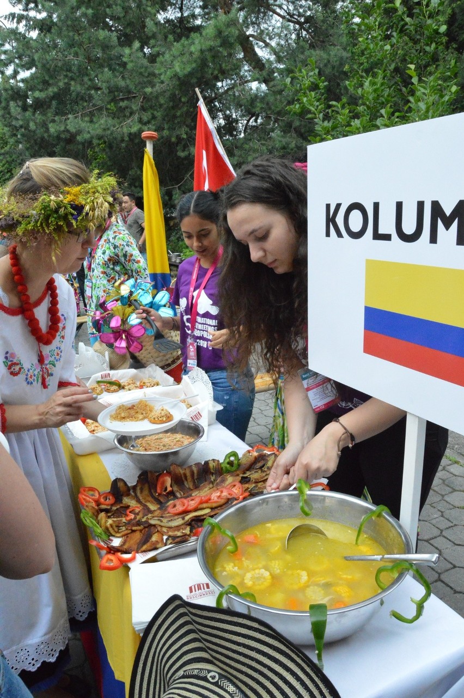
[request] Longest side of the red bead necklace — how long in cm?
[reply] 38 centimeters
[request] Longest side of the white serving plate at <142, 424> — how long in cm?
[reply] 25 centimeters
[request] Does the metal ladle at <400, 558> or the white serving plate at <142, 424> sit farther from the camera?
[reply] the white serving plate
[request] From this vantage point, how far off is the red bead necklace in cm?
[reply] 167 centimeters
